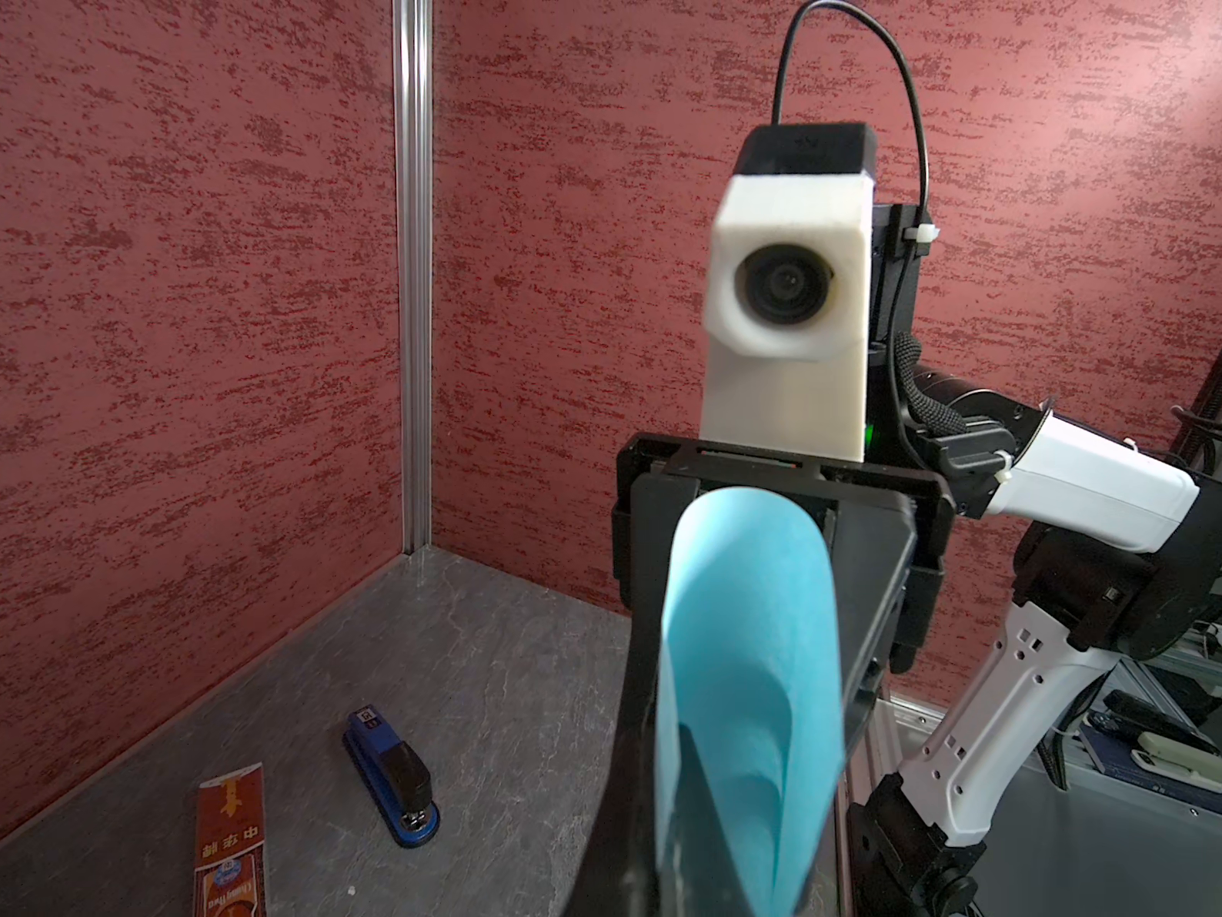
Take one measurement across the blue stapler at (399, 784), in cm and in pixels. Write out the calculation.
True size ≈ 14.8 cm
Opposite edges: (360, 709), (429, 839)
Size in pixels = √((429 − 360)² + (839 − 709)²) = 147 px
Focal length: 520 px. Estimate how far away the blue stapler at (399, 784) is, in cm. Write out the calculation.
Distance = focal length × true size ÷ size in pixels = 520 × 14.8 ÷ 147 = 52.4 cm
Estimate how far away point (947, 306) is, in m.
0.623
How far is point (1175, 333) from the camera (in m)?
0.574
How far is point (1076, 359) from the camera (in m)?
0.605
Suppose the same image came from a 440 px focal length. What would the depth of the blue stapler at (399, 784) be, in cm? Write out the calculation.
Distance = focal length × true size ÷ size in pixels = 440 × 14.8 ÷ 147 = 44.3 cm
